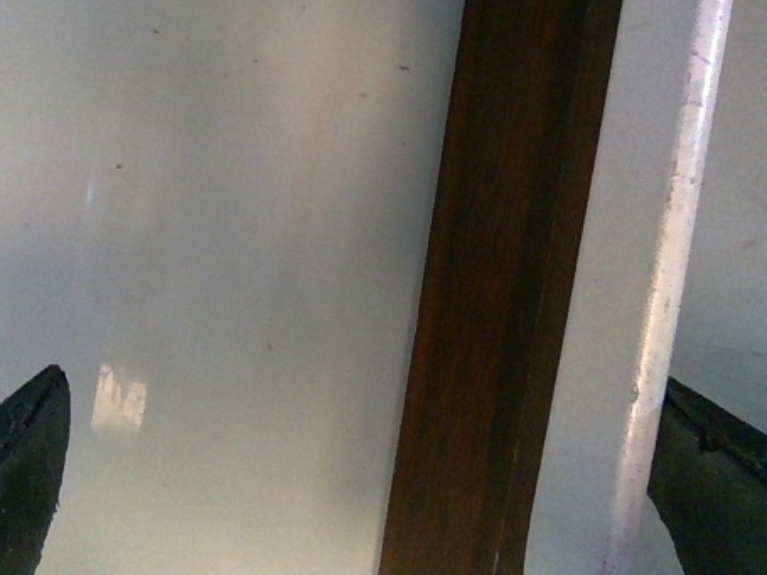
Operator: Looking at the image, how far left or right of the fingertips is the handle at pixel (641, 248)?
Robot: Best guess: 1.5in to the right.
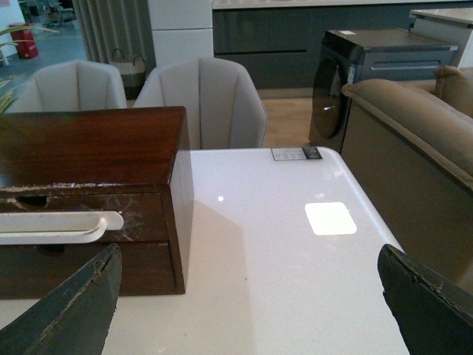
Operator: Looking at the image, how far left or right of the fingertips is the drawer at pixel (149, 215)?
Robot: Best guess: 4.0in to the left.
